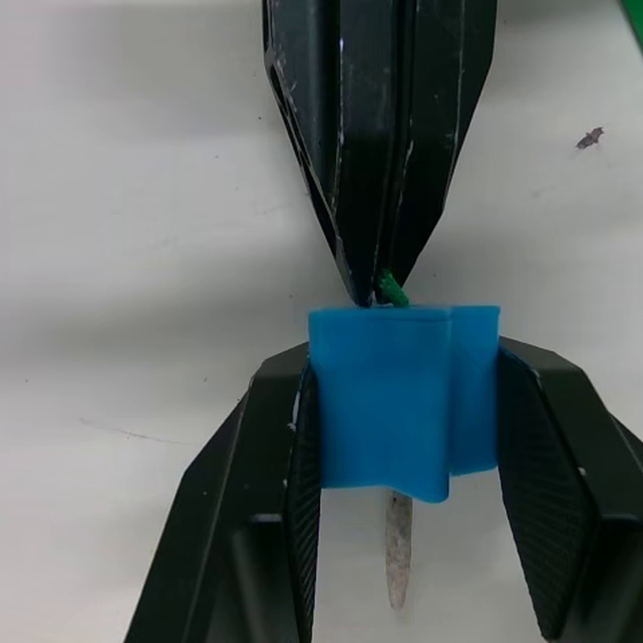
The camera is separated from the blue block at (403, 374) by 8.0 cm.
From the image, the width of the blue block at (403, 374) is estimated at 2.9 cm.
